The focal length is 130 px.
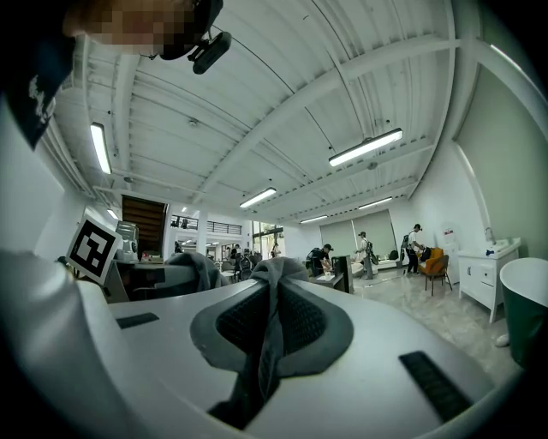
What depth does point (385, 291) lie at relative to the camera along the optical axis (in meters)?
2.312

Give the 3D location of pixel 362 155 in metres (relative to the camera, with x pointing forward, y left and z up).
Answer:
(2.151, -1.722, 1.171)

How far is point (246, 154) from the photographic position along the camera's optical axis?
83.21 inches

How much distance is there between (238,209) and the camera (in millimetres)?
4470

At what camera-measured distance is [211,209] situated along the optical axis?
385.2cm

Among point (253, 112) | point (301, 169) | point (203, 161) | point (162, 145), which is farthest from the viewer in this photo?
point (301, 169)

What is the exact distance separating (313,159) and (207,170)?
211.7cm

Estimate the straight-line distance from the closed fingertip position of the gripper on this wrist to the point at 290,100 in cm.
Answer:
173.2

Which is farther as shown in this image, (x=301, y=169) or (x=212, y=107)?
(x=301, y=169)

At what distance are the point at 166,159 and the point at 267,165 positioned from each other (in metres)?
1.950

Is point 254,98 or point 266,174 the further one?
point 266,174

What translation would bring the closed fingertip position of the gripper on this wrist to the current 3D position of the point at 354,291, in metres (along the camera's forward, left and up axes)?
(2.760, -2.114, -2.006)

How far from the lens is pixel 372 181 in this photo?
121.87 inches

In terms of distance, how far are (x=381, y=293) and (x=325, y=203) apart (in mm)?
3281

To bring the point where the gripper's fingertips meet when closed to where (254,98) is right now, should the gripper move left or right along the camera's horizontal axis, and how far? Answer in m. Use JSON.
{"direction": "left", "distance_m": 0.230}

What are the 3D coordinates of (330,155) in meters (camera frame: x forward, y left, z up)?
(2.203, -1.042, 1.112)

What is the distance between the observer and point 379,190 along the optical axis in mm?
3414

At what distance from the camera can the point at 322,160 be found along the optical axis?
2354mm

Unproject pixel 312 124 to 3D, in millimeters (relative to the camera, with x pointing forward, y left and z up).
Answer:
(1587, -520, 1275)

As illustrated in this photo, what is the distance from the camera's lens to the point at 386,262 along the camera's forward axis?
4164mm

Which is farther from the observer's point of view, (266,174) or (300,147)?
(266,174)

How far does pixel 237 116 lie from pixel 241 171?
4.107 feet

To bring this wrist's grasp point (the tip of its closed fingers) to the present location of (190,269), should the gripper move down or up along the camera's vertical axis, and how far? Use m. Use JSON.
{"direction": "down", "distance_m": 0.032}

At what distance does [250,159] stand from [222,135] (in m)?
0.675

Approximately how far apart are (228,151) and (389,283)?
5.036 meters

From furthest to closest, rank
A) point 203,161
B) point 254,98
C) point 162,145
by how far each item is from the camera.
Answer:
point 203,161 → point 162,145 → point 254,98

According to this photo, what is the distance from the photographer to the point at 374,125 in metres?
1.466
